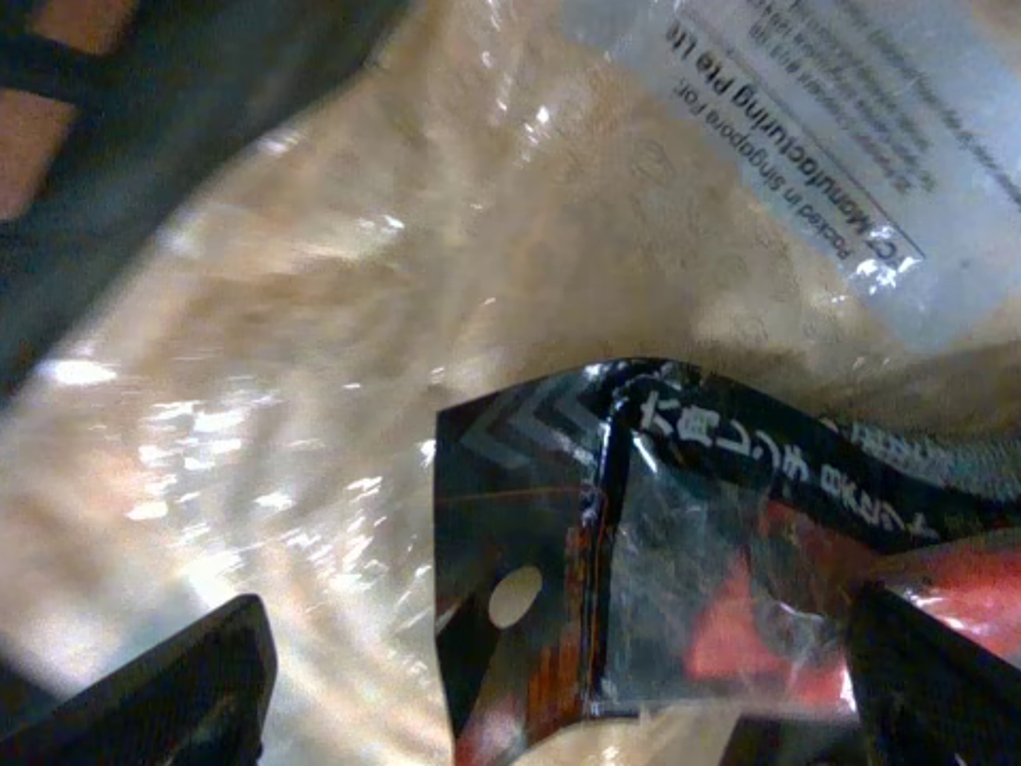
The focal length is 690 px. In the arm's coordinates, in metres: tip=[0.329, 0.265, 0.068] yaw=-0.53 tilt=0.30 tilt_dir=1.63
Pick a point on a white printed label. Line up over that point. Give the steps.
White printed label: pixel (907, 158)
Where the gripper would land: (598, 506)
Gap right in the image ≈ 0.051 m
Gap up in the image ≈ 0.067 m
Image right, in the arm's axes = (cos(yaw), sin(yaw)) = (cos(-0.53), sin(-0.53)) = (0.863, -0.506)
Image up, in the arm's axes = (-sin(yaw), cos(yaw)) = (0.506, 0.863)
Move = gap right × image right + gap up × image up = 0.051 × (0.863, -0.506) + 0.067 × (0.506, 0.863) = (0.078, 0.032) m
Goal = tip + move = (0.329, 0.265) + (0.078, 0.032) = (0.407, 0.297) m
Distance to move = √(0.078² + 0.032²) = 0.084 m
Lined up before moving (within 0.02 m)? 0.084 ≥ 0.02, so no
